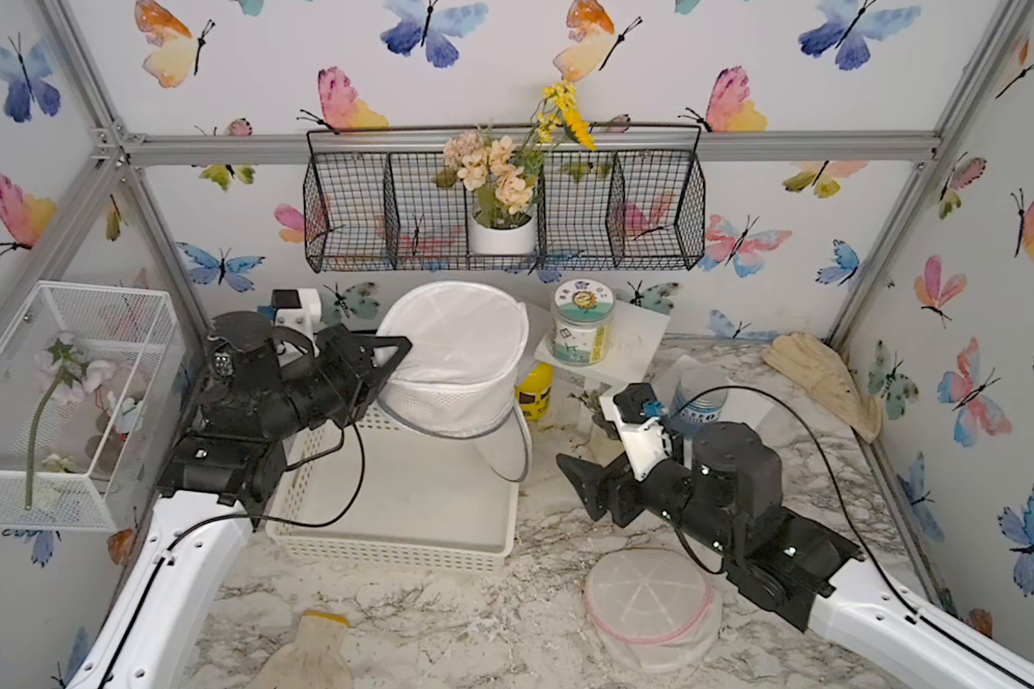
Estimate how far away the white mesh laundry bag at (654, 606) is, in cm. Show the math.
Edge pixels: (605, 557), (703, 656)
Real size ~ 17.9 cm
Size in pixels = sqrt((703 - 605)**2 + (656 - 557)**2) = 139 px
Focal length ~ 660 px
Distance = focal length * real size / size in pixels = 660 * 17.9 / 139 = 85.0 cm
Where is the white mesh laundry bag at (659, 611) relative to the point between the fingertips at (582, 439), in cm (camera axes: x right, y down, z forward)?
11.4, 22.5, 10.6
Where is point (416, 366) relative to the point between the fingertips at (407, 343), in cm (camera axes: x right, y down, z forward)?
1.1, 2.6, -1.0
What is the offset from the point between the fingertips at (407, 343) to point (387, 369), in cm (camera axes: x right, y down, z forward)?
-1.4, 3.1, -4.6
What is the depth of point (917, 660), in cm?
47.6
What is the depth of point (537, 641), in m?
0.885
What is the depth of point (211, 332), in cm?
54.4
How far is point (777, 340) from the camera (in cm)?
123.7
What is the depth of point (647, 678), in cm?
85.2
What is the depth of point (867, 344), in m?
1.196
